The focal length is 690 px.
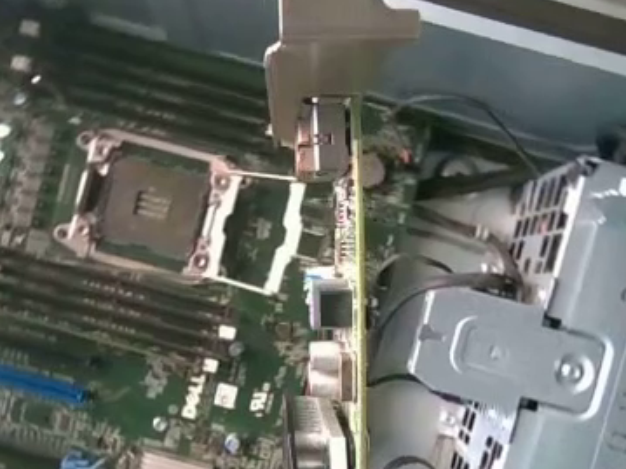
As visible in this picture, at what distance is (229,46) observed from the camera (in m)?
0.377

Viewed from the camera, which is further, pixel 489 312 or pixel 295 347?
pixel 295 347

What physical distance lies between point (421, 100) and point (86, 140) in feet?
0.619

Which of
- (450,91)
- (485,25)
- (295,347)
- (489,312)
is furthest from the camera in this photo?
(295,347)

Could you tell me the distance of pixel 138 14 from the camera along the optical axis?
37.3 cm

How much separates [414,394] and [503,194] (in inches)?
5.16

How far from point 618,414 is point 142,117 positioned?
294mm

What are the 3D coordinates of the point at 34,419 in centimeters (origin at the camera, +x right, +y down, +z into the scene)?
(-16.3, 10.7, 38.5)

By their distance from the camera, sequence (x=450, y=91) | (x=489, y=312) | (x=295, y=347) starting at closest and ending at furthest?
(x=489, y=312) → (x=450, y=91) → (x=295, y=347)

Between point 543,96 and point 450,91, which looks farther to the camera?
point 450,91

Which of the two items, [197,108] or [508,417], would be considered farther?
[197,108]

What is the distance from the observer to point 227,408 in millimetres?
388

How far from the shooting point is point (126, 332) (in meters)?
0.387

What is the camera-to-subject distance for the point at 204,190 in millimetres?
394

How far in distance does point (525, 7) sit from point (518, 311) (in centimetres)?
13.1

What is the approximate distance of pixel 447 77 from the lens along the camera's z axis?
1.082 feet

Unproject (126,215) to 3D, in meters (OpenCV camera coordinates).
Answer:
(-0.107, -0.011, 0.392)

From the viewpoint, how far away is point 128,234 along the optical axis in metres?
0.391

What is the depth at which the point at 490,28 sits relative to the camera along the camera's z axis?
0.835ft

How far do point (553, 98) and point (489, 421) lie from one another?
16.1 centimetres

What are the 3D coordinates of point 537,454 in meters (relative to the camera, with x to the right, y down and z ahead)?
(0.104, 0.101, 0.311)

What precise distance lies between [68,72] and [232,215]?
0.125 metres

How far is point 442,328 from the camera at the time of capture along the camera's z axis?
314mm
